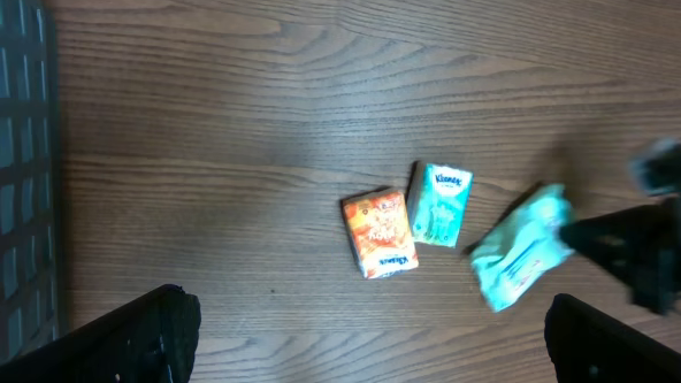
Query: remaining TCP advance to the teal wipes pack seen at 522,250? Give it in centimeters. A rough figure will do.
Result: ~24 cm.
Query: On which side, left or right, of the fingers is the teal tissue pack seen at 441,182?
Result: Right.
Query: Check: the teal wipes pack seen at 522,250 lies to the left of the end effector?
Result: No.
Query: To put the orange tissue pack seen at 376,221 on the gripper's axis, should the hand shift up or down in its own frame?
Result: Down.
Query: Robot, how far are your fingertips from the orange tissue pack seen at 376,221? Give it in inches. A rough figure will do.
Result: ~9 in.
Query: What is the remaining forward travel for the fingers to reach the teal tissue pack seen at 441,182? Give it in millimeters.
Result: ~231 mm.
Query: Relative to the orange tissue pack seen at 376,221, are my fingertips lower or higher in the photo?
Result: Lower.
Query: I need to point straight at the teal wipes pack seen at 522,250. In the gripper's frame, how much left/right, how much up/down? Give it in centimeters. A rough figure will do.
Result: Right: 16 cm, then down: 16 cm.
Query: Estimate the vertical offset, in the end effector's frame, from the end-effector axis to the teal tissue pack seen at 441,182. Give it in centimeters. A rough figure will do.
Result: Down: 8 cm.
